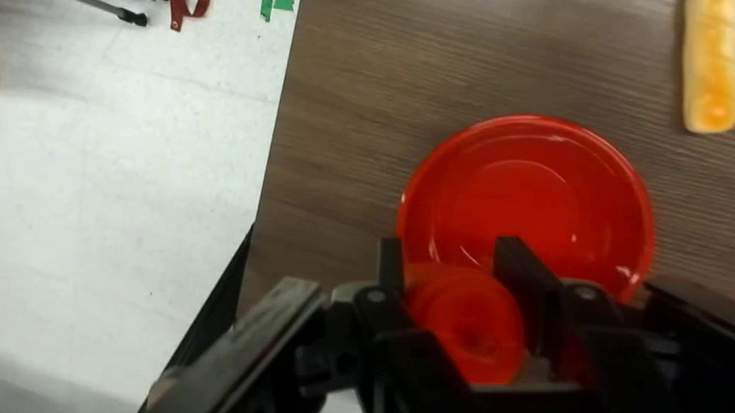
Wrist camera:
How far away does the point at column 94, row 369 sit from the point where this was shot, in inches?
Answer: 56.6 inches
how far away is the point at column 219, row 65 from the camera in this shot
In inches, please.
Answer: 45.3 inches
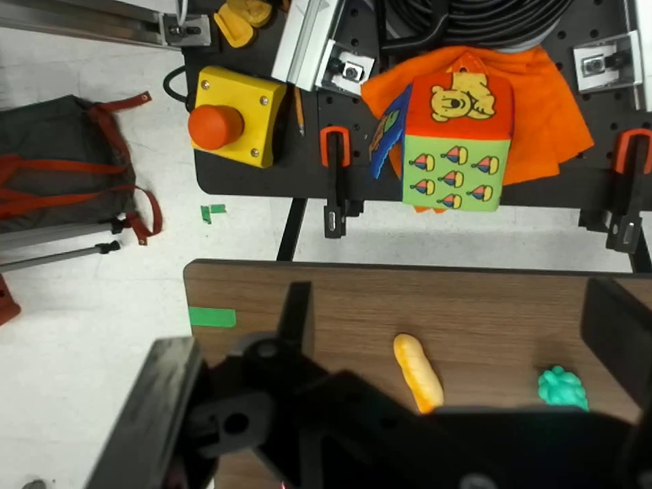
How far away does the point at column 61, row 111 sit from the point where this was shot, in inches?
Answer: 48.9 inches
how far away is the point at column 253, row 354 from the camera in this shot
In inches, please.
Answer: 4.5 inches
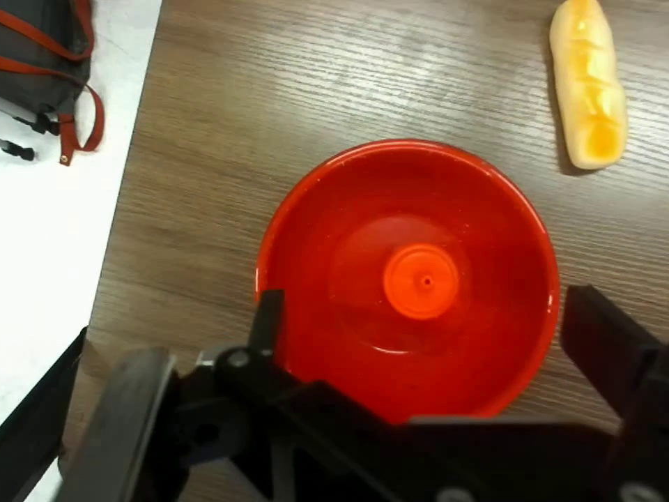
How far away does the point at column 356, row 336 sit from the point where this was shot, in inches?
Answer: 12.9 inches
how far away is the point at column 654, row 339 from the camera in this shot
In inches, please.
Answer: 5.0 inches
